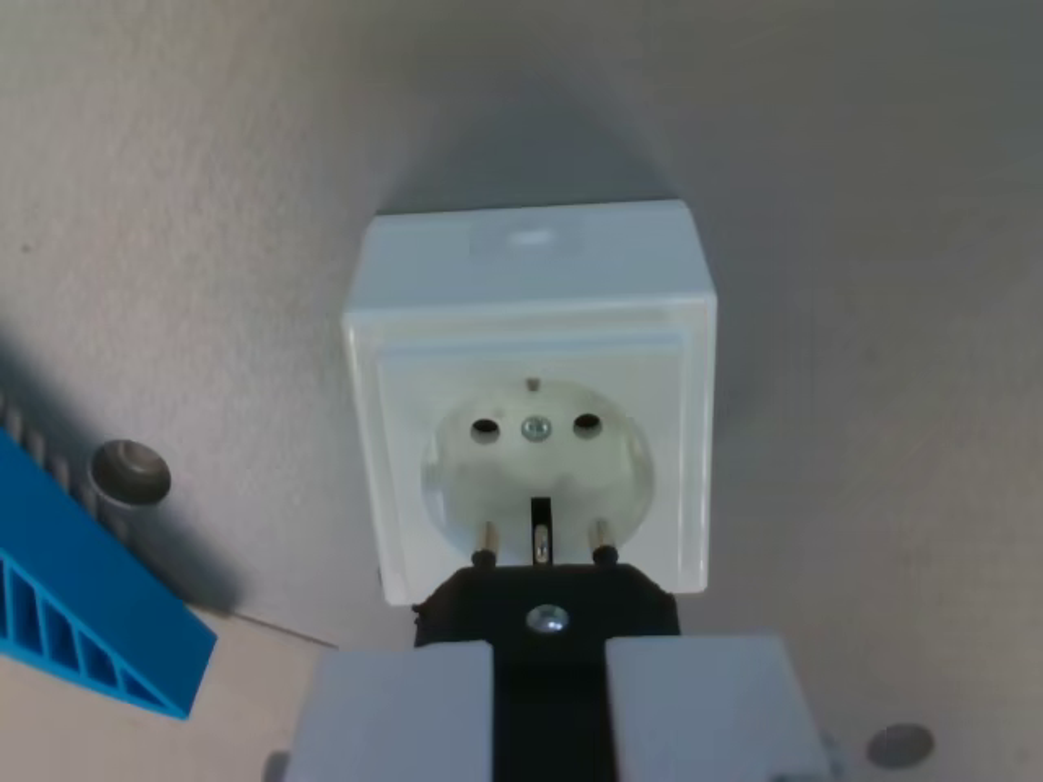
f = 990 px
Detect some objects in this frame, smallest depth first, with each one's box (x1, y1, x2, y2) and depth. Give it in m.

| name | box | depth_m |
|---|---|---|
| white power socket | [344, 200, 715, 604] | 0.160 |
| blue plastic part | [0, 432, 215, 718] | 0.209 |

